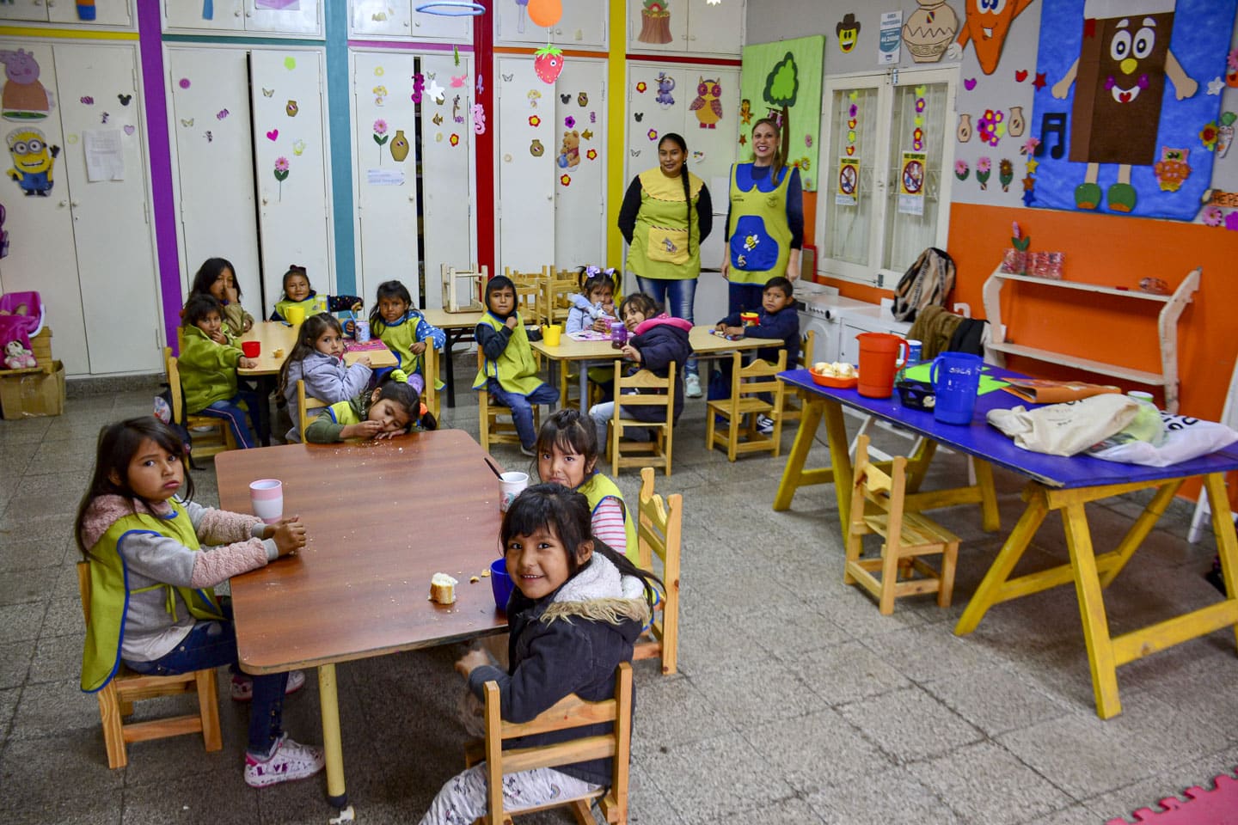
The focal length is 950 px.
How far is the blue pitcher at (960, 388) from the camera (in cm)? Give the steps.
Edge pixels: (956, 352), (956, 425)
Real size ~ 29.3 cm
Size in pixels = 425 - 352 = 73 px
Depth = focal length * real size / size in pixels = 950 * 29.3 / 73 = 381.3 cm
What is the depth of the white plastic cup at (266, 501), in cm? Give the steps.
Edge pixels: (267, 478), (267, 524)
Real size ~ 13.9 cm
Size in pixels = 524 - 478 = 46 px
Depth = focal length * real size / size in pixels = 950 * 13.9 / 46 = 287.1 cm
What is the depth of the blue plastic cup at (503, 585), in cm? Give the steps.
Edge pixels: (496, 559), (505, 613)
Real size ~ 13.5 cm
Size in pixels = sqrt((505 - 496)**2 + (613 - 559)**2) = 55 px
Depth = focal length * real size / size in pixels = 950 * 13.5 / 55 = 233.2 cm
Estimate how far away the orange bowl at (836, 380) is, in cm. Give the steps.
Edge pixels: (811, 377), (857, 384)
Real size ~ 21.5 cm
Size in pixels = sqrt((857 - 811)**2 + (384 - 377)**2) = 47 px
Depth = focal length * real size / size in pixels = 950 * 21.5 / 47 = 434.6 cm
